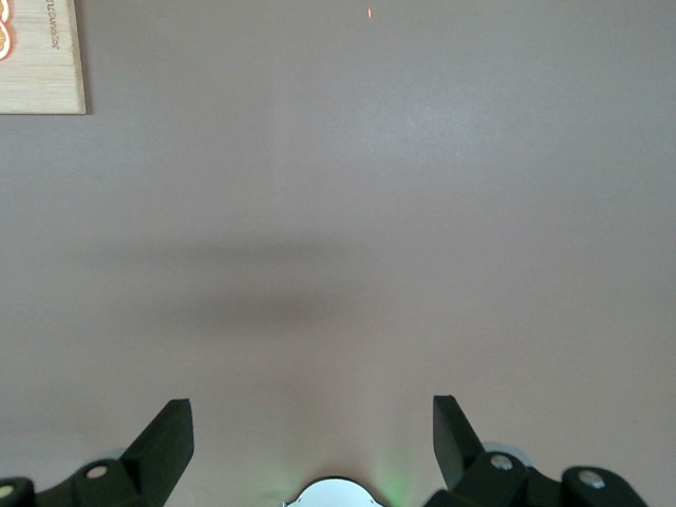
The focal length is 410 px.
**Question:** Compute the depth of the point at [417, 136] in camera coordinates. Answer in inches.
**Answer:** Approx. 23.3 inches

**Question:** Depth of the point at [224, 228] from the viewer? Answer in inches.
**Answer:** Approx. 24.7 inches

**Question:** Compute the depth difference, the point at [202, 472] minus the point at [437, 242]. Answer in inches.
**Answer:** Approx. 3.7 inches

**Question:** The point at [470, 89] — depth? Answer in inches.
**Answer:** Approx. 22.7 inches

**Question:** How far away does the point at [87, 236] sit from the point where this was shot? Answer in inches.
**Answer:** Approx. 25.0 inches

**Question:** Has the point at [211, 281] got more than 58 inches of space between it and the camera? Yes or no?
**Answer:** No

